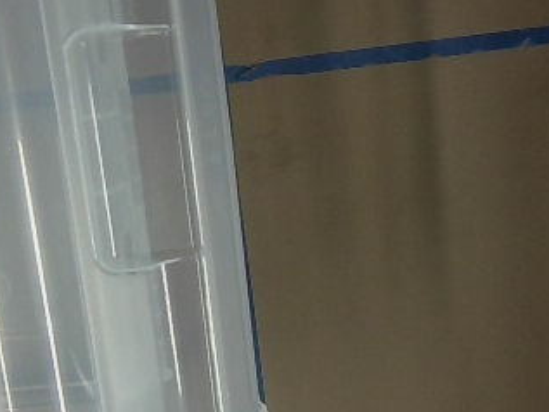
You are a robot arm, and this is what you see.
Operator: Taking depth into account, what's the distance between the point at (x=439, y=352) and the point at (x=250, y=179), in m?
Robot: 0.158 m
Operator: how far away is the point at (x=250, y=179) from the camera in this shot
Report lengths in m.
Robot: 0.468 m
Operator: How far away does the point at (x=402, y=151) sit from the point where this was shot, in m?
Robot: 0.469 m
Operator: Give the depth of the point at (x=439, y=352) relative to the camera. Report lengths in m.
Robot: 0.494 m
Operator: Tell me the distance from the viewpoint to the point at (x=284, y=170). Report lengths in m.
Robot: 0.468 m
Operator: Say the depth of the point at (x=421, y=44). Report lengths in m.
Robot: 0.458 m
